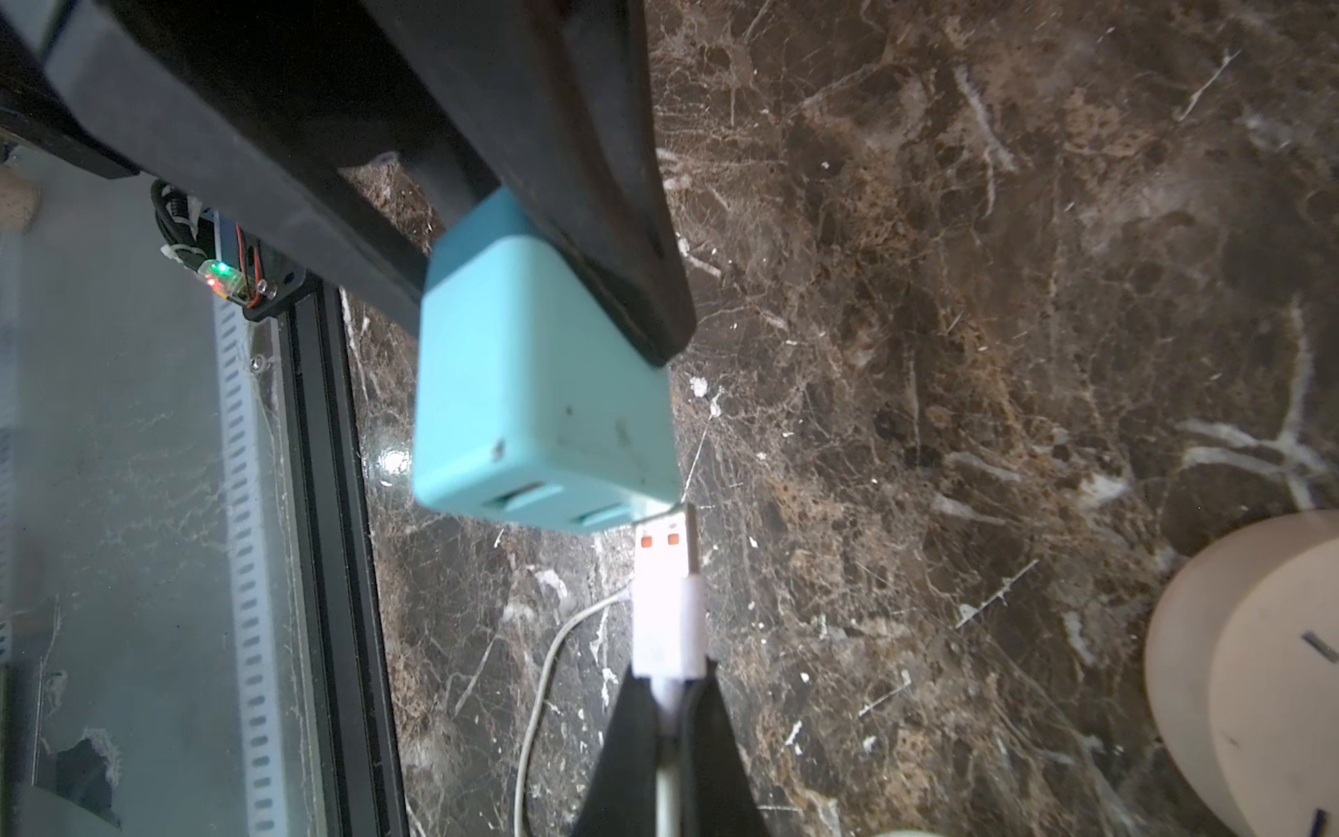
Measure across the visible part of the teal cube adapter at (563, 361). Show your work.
True size ≈ 3.8 cm
Edges: (419, 354), (655, 367)
Size in pixels = √((655 − 419)² + (367 − 354)²) = 236 px
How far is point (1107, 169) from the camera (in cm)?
16.7
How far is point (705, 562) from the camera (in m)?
0.205
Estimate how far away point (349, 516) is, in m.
0.287
